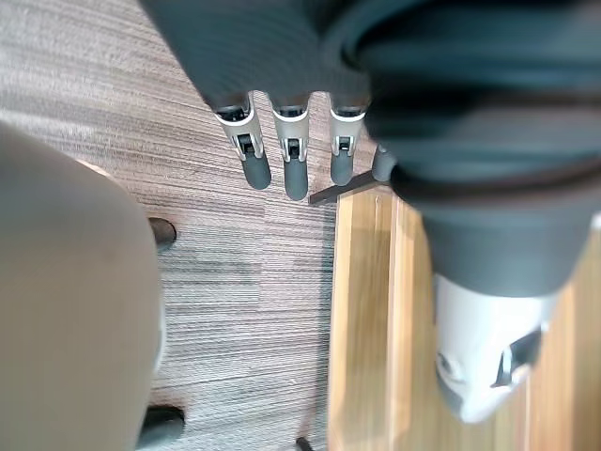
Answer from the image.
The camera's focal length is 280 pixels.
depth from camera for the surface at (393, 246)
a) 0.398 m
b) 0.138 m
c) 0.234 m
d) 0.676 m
a
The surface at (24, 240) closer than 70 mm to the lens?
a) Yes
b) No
b
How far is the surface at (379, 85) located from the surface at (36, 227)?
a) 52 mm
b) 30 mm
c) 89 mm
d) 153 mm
d
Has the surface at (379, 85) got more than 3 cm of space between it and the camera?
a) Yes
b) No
a
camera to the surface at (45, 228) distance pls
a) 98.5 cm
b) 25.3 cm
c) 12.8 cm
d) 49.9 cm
c
